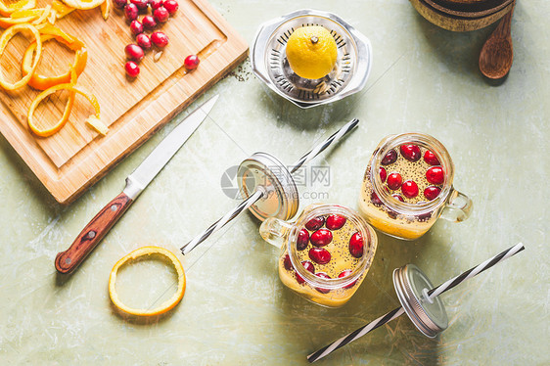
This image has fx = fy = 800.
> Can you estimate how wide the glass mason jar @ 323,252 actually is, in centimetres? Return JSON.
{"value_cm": 10.4}
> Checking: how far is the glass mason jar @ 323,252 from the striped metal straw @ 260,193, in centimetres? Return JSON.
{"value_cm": 8.7}
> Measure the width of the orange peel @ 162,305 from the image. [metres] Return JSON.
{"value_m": 0.075}
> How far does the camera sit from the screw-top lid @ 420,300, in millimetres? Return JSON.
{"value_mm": 717}
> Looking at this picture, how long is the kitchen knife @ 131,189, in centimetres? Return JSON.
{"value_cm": 22.7}
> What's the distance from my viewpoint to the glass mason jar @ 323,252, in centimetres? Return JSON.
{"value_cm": 71.5}
